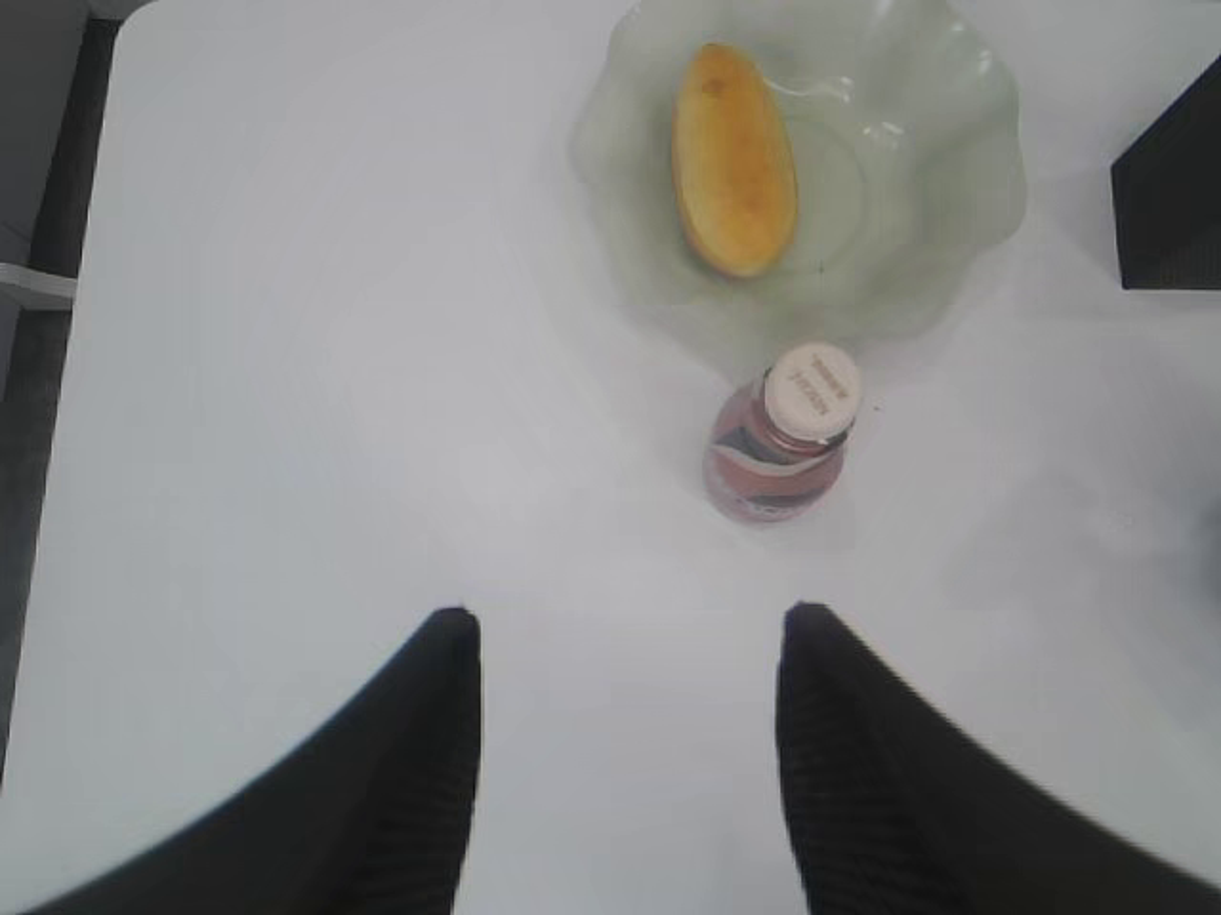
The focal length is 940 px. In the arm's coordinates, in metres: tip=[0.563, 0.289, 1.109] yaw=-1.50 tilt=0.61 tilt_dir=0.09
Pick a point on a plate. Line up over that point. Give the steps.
Plate: at (914, 208)
Going straight down, the gripper lands at: (626, 658)
Error right in the picture ≈ 0.149 m
Error up in the picture ≈ 0.232 m
Picture right, in the arm's axes = (cos(yaw), sin(yaw)) = (cos(-1.50), sin(-1.50)) = (0.071, -0.997)
Picture up, in the arm's axes = (-sin(yaw), cos(yaw)) = (0.997, 0.071)
Move = error right · picture right + error up · picture up = 0.149 · (0.071, -0.997) + 0.232 · (0.997, 0.071) = (0.242, -0.132) m
New position = tip + move = (0.563, 0.289) + (0.242, -0.132) = (0.805, 0.157) m
Distance to move = √(0.242² + (-0.132)²) = 0.276 m
Lined up before moving (within 0.02 m)? 0.276 ≥ 0.02, so no
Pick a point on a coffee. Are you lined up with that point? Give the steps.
Coffee: at (783, 435)
Going straight down, the gripper lands at: (626, 658)
Error right in the picture ≈ 0.055 m
Error up in the picture ≈ 0.077 m
Picture right, in the arm's axes = (cos(yaw), sin(yaw)) = (cos(-1.50), sin(-1.50)) = (0.071, -0.997)
Picture up, in the arm's axes = (-sin(yaw), cos(yaw)) = (0.997, 0.071)
Move = error right · picture right + error up · picture up = 0.055 · (0.071, -0.997) + 0.077 · (0.997, 0.071) = (0.081, -0.049) m
New position = tip + move = (0.563, 0.289) + (0.081, -0.049) = (0.644, 0.240) m
Distance to move = √(0.081² + (-0.049)²) = 0.095 m
Lined up (within 0.02 m)? 0.095 ≥ 0.02, so no
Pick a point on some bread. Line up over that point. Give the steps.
Bread: at (729, 162)
Going straight down, the gripper lands at: (626, 658)
Error right in the picture ≈ 0.046 m
Error up in the picture ≈ 0.229 m
Picture right, in the arm's axes = (cos(yaw), sin(yaw)) = (cos(-1.50), sin(-1.50)) = (0.071, -0.997)
Picture up, in the arm's axes = (-sin(yaw), cos(yaw)) = (0.997, 0.071)
Move = error right · picture right + error up · picture up = 0.046 · (0.071, -0.997) + 0.229 · (0.997, 0.071) = (0.232, -0.030) m
New position = tip + move = (0.563, 0.289) + (0.232, -0.030) = (0.795, 0.259) m
Distance to move = √(0.232² + (-0.030)²) = 0.234 m
Lined up before moving (within 0.02 m)? 0.234 ≥ 0.02, so no
